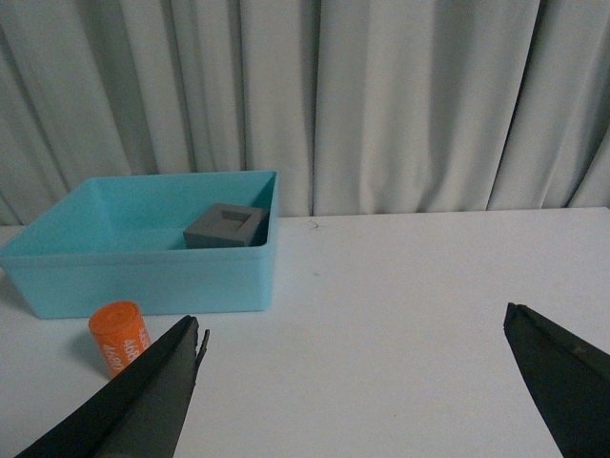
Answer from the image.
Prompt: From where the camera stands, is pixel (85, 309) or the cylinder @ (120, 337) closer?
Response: The cylinder @ (120, 337).

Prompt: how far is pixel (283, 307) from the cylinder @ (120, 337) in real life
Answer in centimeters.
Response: Around 20.1 cm.

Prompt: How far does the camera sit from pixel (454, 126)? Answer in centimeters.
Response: Around 60.7 cm.

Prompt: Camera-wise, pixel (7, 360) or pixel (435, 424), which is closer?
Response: Pixel (435, 424).

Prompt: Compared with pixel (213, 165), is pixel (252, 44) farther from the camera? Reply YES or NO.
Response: NO.

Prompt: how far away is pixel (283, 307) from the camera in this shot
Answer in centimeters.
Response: Around 49.3 cm.

